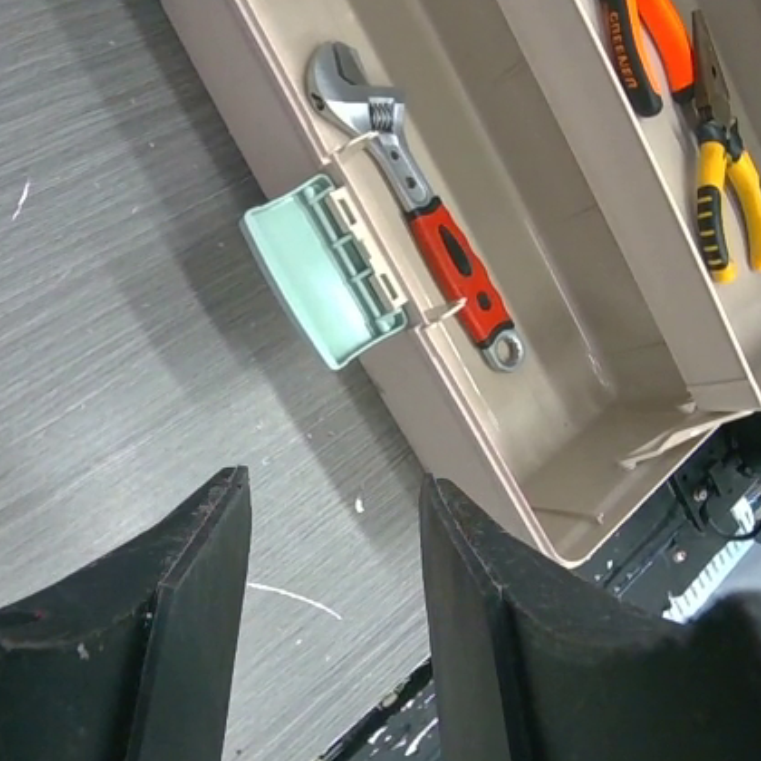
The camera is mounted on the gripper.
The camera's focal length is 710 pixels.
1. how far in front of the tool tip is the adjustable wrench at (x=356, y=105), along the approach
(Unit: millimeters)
365 mm
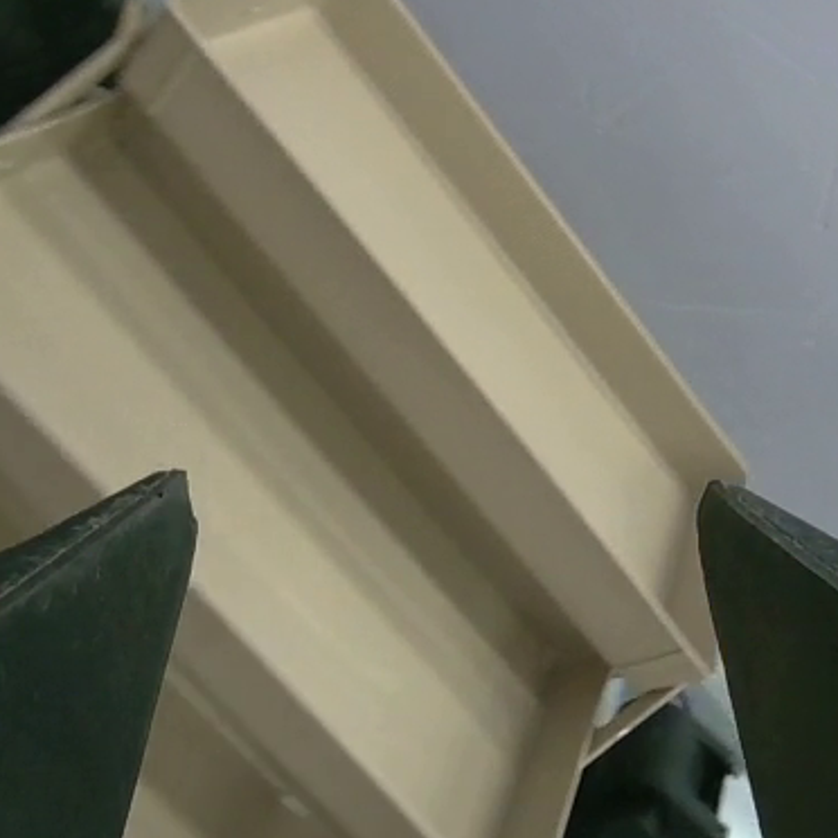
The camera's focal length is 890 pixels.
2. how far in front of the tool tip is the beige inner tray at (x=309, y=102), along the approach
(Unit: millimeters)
307 mm
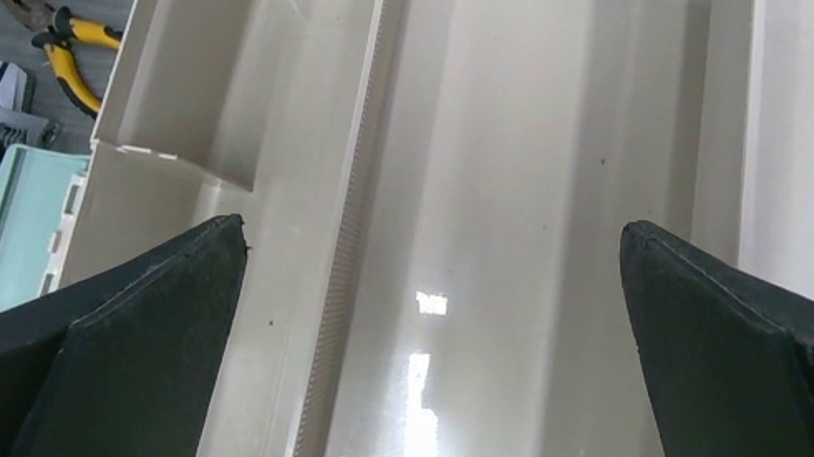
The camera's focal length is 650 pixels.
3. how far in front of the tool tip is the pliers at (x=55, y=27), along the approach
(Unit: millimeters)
263 mm
